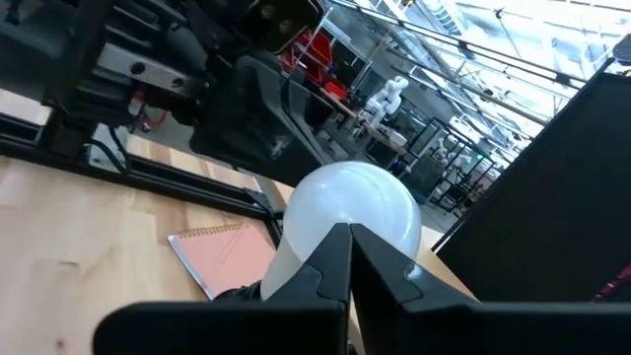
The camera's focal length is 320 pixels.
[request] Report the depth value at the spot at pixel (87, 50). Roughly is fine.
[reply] It's about 12 centimeters away.
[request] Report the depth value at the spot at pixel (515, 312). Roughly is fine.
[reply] It's about 3 centimeters away.
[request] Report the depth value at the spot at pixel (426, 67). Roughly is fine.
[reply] It's about 530 centimeters away.
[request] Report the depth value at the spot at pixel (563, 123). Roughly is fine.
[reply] It's about 107 centimeters away.
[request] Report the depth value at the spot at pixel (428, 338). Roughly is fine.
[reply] It's about 5 centimeters away.
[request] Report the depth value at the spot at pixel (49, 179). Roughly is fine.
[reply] It's about 42 centimeters away.
